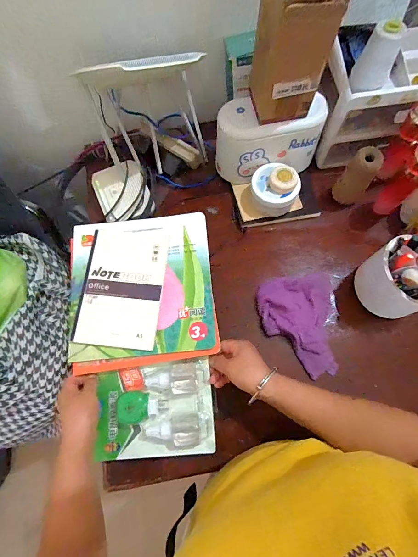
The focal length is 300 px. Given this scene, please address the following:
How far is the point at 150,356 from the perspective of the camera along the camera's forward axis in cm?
48.0

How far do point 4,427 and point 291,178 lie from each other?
78.1cm

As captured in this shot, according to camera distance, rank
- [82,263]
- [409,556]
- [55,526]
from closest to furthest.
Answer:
[409,556] < [55,526] < [82,263]

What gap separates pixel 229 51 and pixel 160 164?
244 mm

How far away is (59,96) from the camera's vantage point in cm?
65.1

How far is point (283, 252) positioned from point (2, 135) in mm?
651

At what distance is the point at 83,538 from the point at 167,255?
39.6 centimetres

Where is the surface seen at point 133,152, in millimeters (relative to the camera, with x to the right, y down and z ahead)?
(-157, -262, 617)

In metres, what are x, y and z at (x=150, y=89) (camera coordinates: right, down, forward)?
(-0.113, -0.368, 0.578)

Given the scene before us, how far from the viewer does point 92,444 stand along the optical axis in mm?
412

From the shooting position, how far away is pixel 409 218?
0.56 meters

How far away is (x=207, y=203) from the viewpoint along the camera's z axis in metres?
0.65

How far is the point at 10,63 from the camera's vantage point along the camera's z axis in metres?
0.59

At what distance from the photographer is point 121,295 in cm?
51.0

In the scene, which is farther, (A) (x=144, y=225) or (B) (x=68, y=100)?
(B) (x=68, y=100)

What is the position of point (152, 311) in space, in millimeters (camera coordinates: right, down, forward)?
(-95, 56, 504)

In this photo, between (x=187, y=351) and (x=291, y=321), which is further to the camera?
(x=291, y=321)

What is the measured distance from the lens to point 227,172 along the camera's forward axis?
0.63 meters

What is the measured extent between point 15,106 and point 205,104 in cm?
40.2

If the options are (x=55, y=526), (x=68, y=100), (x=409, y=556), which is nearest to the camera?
(x=409, y=556)

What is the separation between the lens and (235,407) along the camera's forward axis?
0.53 meters

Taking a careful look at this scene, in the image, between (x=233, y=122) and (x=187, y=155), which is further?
(x=187, y=155)

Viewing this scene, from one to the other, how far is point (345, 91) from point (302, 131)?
0.09 metres
